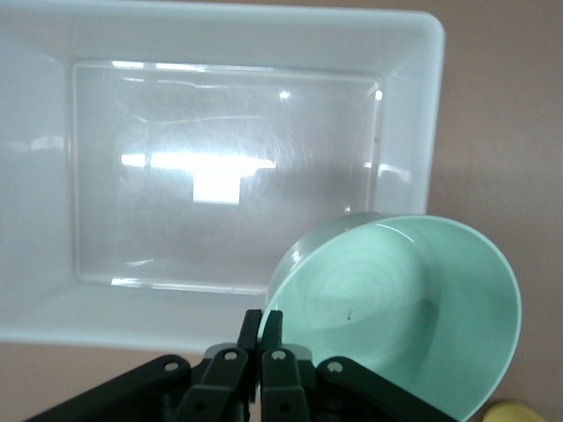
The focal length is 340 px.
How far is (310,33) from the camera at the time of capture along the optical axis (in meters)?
0.239

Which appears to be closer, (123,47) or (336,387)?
(336,387)

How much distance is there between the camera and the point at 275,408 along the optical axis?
0.085 meters

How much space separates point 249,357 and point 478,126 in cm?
31.3

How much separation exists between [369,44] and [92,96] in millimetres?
255

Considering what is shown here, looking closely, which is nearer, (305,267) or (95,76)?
(305,267)

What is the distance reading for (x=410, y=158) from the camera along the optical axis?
255 mm

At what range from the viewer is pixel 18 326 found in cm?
26.5

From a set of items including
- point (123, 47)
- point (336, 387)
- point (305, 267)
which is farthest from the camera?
point (123, 47)

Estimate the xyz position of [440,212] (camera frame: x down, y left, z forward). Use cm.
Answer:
(-0.2, -15.3, 33.2)

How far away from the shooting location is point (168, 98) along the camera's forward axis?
12.65 inches

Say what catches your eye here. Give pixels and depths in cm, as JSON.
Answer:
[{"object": "white sticker", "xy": [216, 186], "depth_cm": 33.1}, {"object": "bowl", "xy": [405, 309], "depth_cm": 19.8}, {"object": "box", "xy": [53, 105], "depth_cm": 30.3}]

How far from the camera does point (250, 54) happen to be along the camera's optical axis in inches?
11.34

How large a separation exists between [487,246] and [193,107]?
0.894ft

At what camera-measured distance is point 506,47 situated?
314mm

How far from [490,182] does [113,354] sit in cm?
41.9

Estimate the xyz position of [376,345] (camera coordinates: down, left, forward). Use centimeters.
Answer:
(7.7, -5.4, 20.1)

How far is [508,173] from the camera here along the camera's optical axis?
32.7cm
